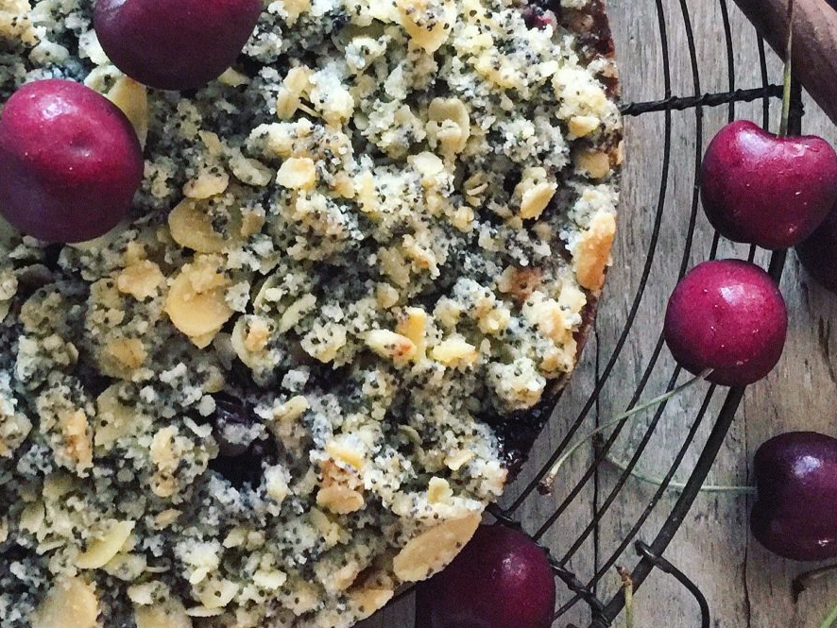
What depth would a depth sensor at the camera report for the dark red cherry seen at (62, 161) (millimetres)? 318 millimeters.
